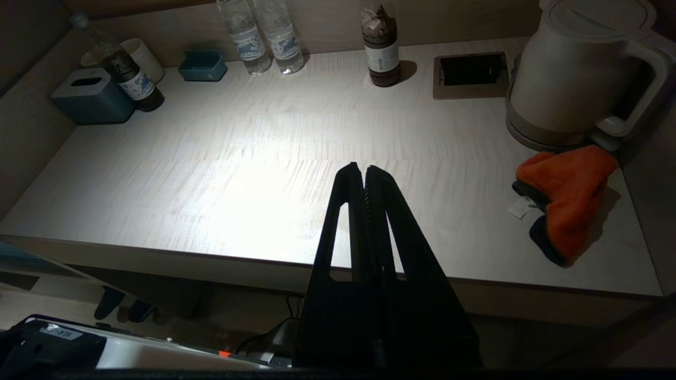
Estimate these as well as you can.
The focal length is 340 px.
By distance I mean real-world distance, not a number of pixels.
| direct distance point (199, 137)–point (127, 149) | 18.4 cm |
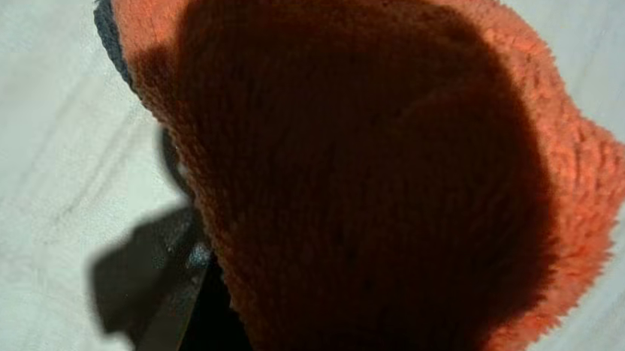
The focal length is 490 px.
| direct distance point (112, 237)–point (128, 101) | 5.2 cm |
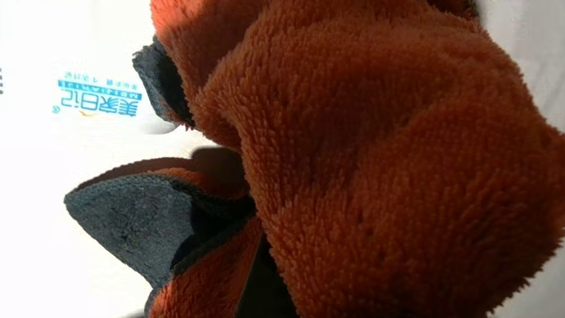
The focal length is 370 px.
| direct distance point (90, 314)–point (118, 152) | 8.5 cm |
